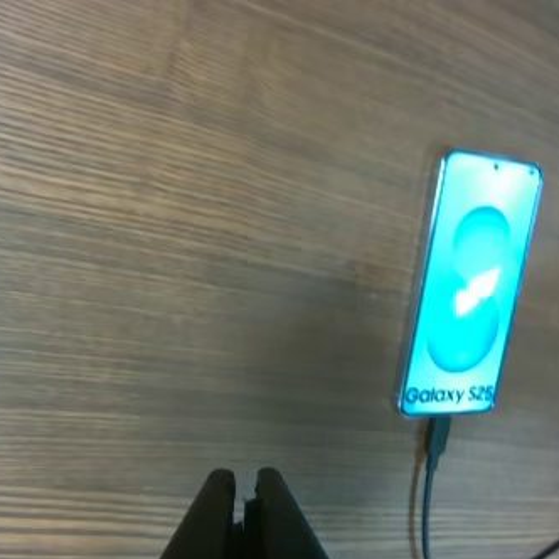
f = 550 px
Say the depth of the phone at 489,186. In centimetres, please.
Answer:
28.7 cm
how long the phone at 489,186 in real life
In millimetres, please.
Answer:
144 mm
